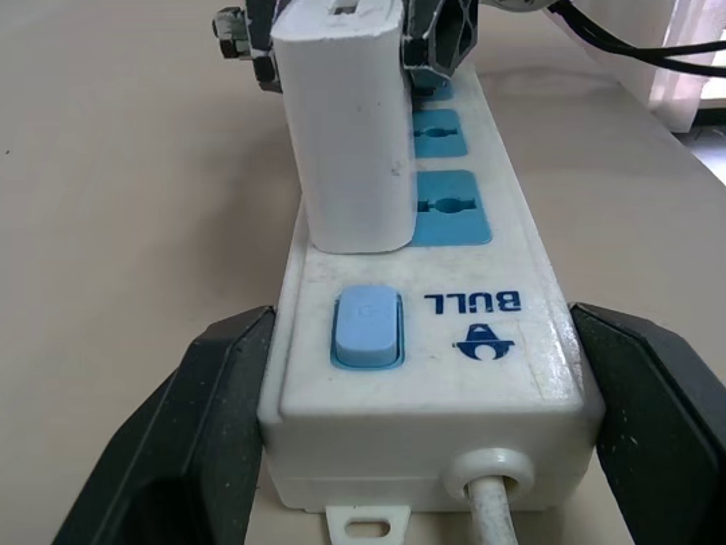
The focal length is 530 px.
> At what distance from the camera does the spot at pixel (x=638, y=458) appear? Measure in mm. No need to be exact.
74
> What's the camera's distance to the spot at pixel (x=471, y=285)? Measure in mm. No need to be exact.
107
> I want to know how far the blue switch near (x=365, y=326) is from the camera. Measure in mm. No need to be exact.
94
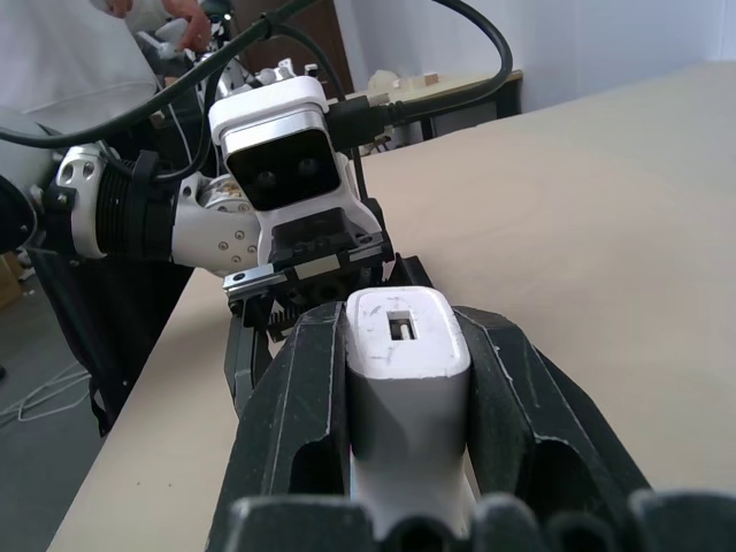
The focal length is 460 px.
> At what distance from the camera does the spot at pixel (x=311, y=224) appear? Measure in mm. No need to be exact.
197
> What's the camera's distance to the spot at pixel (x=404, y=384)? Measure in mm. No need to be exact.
74
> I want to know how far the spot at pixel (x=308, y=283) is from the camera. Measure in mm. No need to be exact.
192
